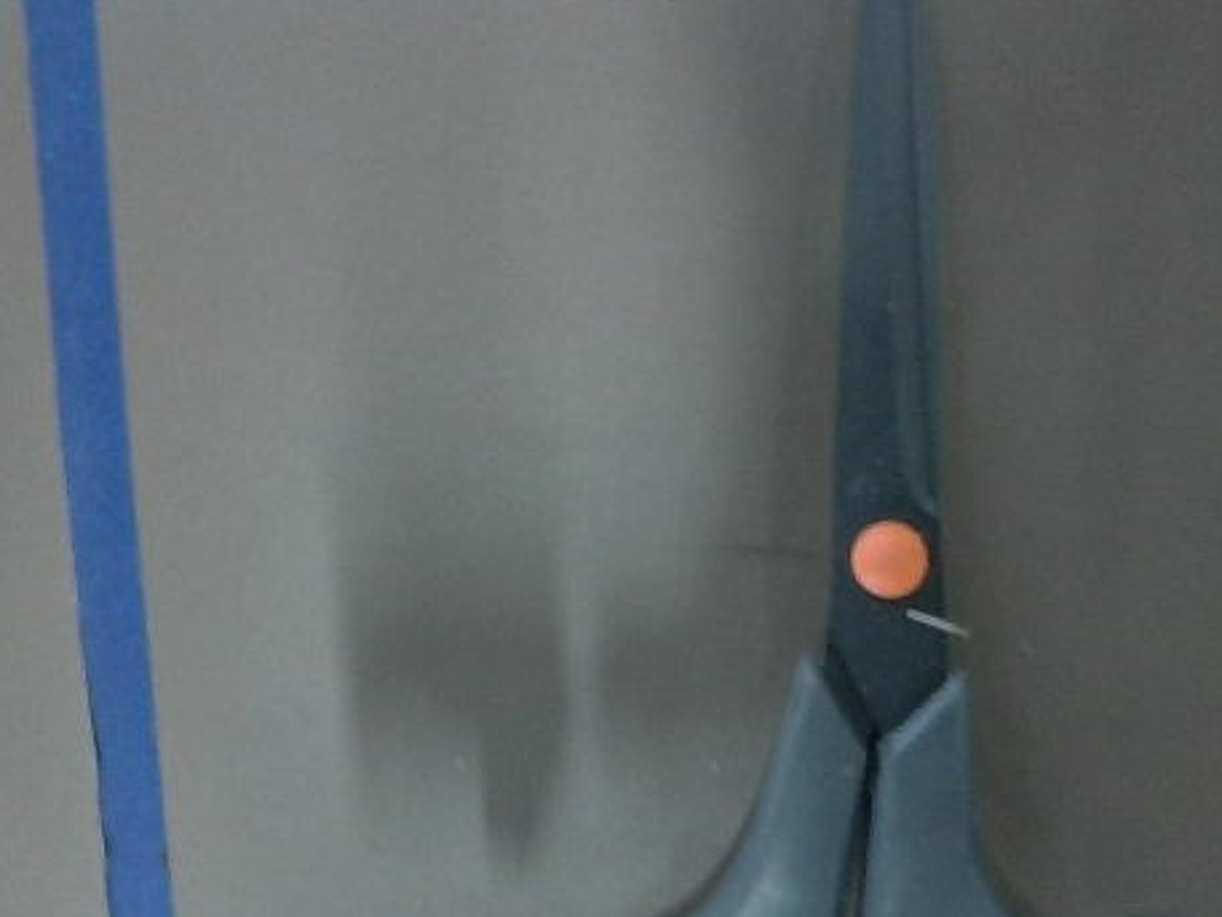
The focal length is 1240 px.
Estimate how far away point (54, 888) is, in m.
0.190
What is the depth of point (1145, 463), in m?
0.169
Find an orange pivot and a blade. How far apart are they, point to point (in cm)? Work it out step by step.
Orange pivot: at (891, 554), depth ≈ 16.6 cm
Blade: at (891, 656), depth ≈ 17.0 cm
Difference in the image plane ≈ 1.4 cm
Depth difference = 17.0 - 16.6 = 0.4 cm
Total distance = √(difference in the image plane² + depth difference²) = √(1.4² + 0.4²) = 1.5 cm
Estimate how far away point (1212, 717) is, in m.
0.172
